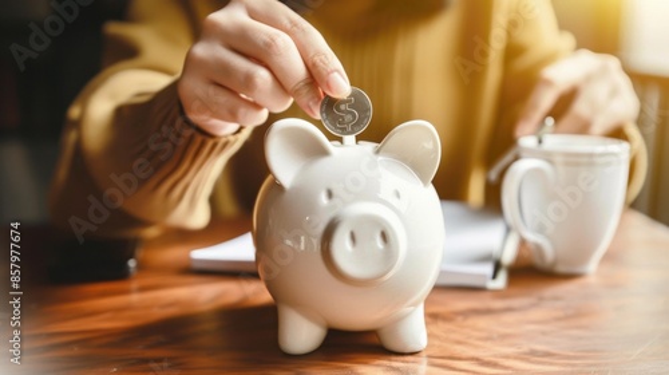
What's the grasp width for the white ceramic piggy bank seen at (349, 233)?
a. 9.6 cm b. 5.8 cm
a.
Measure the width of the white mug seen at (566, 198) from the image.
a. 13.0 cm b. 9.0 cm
b.
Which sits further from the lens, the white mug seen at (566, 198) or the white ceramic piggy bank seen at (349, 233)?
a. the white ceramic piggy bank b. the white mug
b.
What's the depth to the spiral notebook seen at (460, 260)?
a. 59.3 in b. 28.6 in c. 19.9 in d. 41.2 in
b.
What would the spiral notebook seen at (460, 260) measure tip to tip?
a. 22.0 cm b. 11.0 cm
a.
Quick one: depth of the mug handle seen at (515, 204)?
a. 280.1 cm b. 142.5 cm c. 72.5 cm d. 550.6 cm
c.
